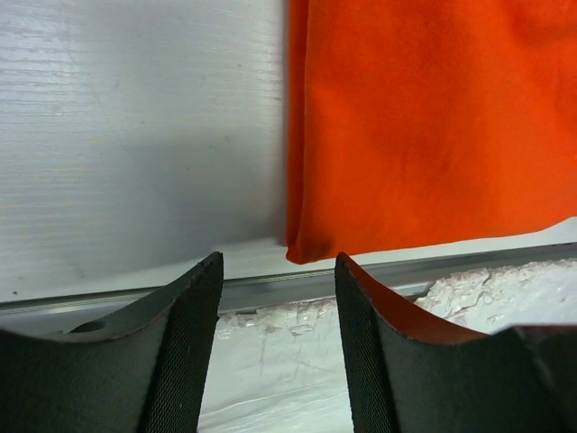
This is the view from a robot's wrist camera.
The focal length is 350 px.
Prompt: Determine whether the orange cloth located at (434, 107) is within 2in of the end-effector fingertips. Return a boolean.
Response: False

